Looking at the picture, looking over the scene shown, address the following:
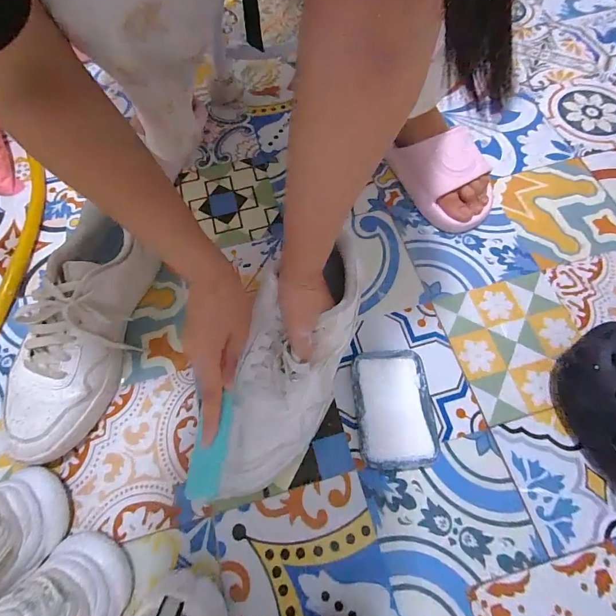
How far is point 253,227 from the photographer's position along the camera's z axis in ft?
1.665

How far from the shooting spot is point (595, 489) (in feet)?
1.300

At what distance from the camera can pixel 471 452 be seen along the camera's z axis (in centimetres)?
41.0

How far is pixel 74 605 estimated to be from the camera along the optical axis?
31.7cm

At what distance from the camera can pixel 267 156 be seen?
550mm

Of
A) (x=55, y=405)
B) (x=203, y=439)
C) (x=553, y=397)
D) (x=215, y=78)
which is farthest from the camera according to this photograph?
(x=215, y=78)

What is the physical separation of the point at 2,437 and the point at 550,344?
0.628 meters

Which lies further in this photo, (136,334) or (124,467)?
(136,334)

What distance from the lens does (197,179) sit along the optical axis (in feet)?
1.749

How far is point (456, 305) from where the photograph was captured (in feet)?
1.520

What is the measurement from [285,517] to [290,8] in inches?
33.75

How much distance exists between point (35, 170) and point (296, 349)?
0.494m

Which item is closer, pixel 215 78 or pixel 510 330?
pixel 510 330

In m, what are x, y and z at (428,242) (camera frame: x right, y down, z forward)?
(0.165, -0.093, 0.499)

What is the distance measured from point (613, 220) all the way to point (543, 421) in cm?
29.6

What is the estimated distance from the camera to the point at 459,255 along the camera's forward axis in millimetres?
491

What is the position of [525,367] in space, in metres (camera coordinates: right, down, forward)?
(0.249, 0.064, 0.438)

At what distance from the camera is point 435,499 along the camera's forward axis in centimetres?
39.6

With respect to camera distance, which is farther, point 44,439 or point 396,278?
point 396,278

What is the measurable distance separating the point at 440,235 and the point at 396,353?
18.4 cm

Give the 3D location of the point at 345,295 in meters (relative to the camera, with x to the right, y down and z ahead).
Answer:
(0.039, -0.016, 0.384)

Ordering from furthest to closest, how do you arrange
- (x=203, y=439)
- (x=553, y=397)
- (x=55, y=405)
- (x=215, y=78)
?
(x=215, y=78)
(x=553, y=397)
(x=55, y=405)
(x=203, y=439)

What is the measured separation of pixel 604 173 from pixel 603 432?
1.218 ft
